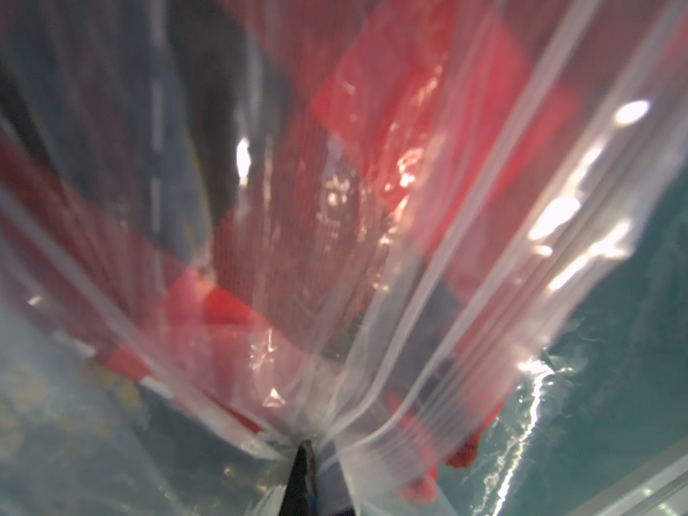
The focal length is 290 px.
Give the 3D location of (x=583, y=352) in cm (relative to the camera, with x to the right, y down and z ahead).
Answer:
(10.2, 3.8, 13.4)

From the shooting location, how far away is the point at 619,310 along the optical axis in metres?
0.13

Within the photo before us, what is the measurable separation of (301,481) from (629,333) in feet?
0.50

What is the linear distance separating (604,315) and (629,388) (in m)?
0.05

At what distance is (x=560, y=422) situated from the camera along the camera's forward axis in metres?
0.14

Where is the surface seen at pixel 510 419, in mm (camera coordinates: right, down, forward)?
(69, 64, 129)

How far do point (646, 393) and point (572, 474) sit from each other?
5.1 cm

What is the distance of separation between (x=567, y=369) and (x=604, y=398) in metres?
0.03

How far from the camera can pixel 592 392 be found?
141 mm

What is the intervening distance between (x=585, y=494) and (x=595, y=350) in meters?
0.08

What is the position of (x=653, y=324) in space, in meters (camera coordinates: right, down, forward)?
(0.135, 0.027, 0.140)

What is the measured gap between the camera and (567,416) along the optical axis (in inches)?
5.52

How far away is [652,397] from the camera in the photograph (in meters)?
0.15

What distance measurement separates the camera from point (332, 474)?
0.244 ft

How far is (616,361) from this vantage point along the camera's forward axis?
14.0 centimetres

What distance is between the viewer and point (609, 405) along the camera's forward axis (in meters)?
0.15

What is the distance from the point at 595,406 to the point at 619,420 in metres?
0.02

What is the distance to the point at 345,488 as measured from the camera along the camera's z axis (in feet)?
0.24
